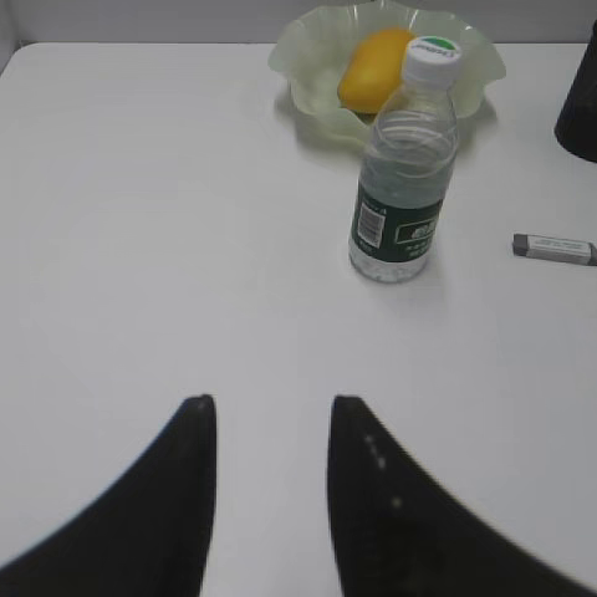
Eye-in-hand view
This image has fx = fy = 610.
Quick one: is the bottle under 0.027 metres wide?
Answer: No.
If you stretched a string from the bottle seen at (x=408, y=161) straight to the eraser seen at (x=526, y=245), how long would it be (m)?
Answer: 0.150 metres.
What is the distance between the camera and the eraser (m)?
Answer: 0.464 metres.
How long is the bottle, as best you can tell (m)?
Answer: 0.169 metres.
